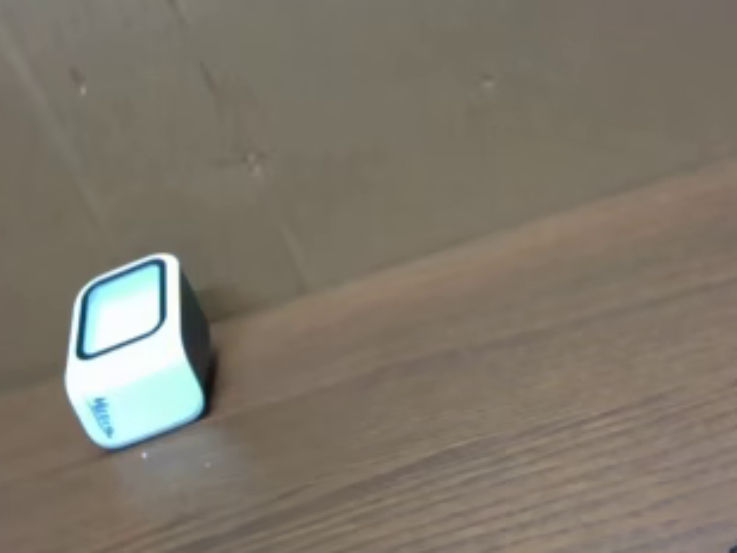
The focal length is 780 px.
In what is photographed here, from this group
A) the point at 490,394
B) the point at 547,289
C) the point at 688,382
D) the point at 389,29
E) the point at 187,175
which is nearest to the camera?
the point at 688,382

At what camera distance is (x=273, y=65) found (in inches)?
22.73

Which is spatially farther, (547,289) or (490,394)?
(547,289)

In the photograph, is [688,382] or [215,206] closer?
[688,382]

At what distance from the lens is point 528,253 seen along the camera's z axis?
0.569 meters

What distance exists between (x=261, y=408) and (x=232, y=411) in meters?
0.025

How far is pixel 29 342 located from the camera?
71.4 cm

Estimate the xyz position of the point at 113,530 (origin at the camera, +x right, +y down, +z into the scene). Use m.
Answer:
(-0.153, 0.152, 0.454)

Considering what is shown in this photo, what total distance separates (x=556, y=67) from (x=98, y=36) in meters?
0.339

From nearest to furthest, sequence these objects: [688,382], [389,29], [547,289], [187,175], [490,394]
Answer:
[688,382], [490,394], [547,289], [389,29], [187,175]

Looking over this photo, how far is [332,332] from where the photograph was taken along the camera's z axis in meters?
0.576

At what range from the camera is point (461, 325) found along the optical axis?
20.22 inches

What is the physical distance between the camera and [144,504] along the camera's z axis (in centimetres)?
46.8

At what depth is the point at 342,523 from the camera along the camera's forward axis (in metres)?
0.385

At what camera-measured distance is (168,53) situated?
1.902 feet

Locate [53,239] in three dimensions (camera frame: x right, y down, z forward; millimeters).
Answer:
(-273, -32, 662)

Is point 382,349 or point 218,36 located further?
point 218,36

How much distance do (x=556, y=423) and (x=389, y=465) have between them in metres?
0.090

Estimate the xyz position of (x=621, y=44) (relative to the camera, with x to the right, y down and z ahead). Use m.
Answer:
(0.176, -0.162, 0.548)

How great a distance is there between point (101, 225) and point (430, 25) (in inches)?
12.47

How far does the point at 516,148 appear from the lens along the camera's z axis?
588 millimetres

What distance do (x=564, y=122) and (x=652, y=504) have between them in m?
0.327

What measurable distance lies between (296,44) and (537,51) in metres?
0.173
